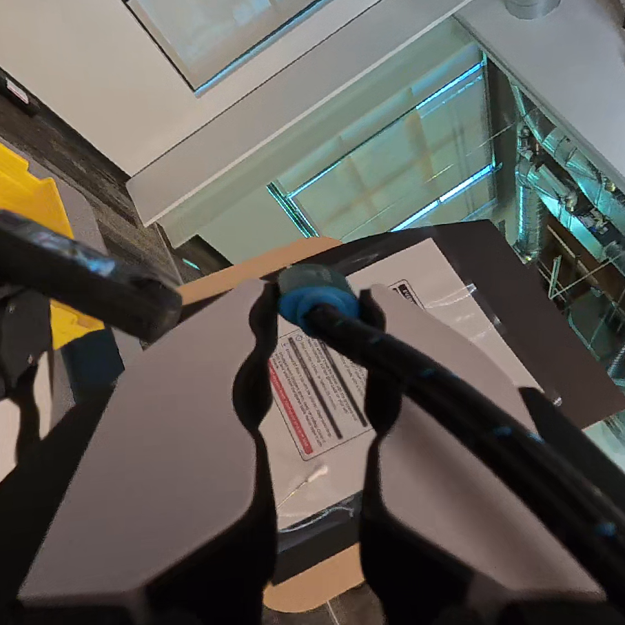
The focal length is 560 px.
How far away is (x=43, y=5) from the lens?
2.776 meters

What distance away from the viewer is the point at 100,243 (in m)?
0.908

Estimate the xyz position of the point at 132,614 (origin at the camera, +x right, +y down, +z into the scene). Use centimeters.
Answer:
(-2.0, 3.4, 6.2)

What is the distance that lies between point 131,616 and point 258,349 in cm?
5.1

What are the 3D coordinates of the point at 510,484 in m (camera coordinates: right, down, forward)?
(0.027, 0.024, 0.076)

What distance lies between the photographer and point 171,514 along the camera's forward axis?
0.073 meters

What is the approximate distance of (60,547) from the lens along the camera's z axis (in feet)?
0.225

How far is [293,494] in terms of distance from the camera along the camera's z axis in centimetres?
49.0

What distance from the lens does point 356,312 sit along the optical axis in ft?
0.405

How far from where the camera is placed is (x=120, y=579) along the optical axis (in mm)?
65

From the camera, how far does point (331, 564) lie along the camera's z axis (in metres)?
0.464

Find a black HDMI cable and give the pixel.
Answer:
[452, 396]

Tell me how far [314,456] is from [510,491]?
0.446m
